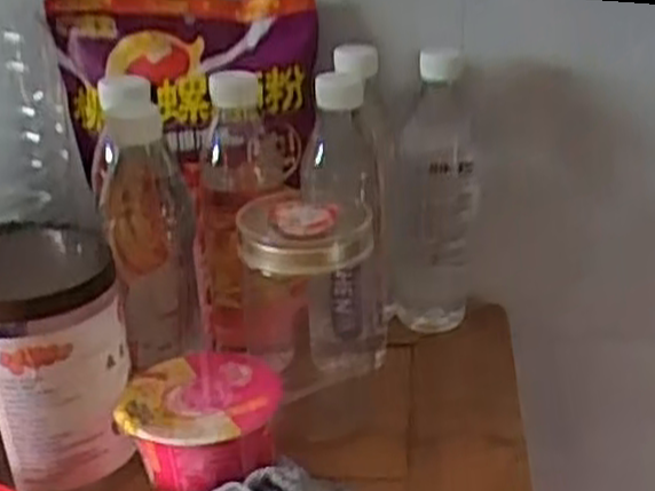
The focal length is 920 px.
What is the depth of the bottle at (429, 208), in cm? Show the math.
Edge pixels: (444, 47), (429, 334)
Physical size ~ 22.4 cm
Apparent size = sqrt((444 - 429)**2 + (334 - 47)**2) = 287 px
Depth = focal length * physical size / apparent size = 920 * 22.4 / 287 = 71.8 cm
